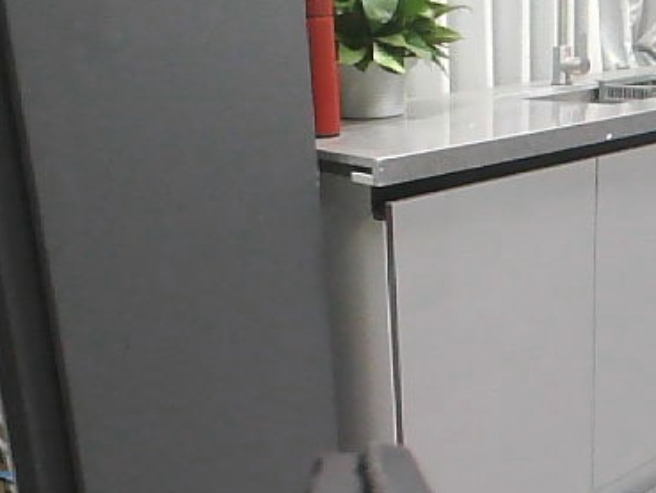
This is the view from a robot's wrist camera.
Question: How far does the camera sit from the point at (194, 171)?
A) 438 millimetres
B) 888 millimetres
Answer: B

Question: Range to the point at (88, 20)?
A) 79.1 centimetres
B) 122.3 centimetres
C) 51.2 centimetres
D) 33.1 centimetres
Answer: A

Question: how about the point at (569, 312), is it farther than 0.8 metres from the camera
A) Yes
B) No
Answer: A

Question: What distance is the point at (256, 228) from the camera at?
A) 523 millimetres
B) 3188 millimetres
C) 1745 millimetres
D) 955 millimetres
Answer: D

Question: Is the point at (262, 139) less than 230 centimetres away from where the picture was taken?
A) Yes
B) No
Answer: A

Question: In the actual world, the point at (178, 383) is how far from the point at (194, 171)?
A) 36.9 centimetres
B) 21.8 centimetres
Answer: B

